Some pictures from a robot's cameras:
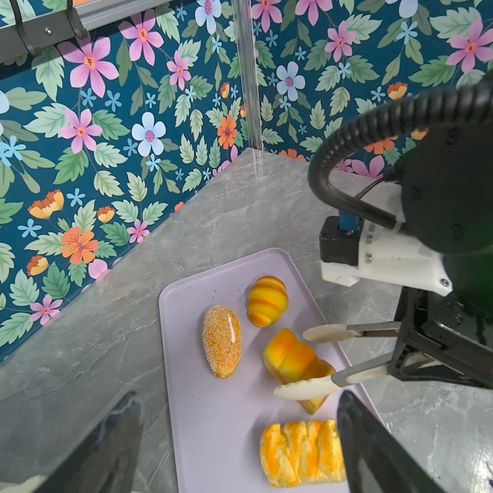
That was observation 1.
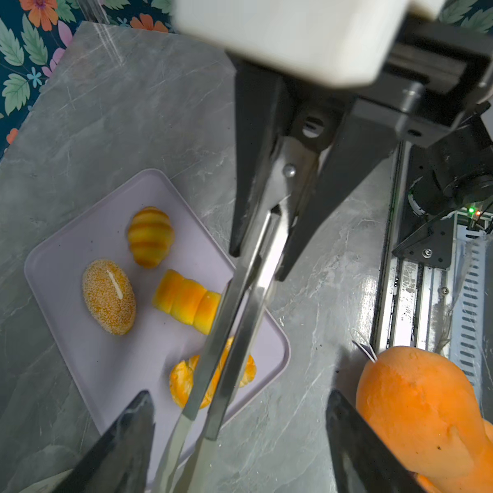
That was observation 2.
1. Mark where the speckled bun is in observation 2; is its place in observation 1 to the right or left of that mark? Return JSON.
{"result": "right"}
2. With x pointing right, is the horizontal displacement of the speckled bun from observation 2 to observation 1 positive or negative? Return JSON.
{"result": "positive"}
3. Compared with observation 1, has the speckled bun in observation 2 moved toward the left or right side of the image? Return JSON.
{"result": "left"}
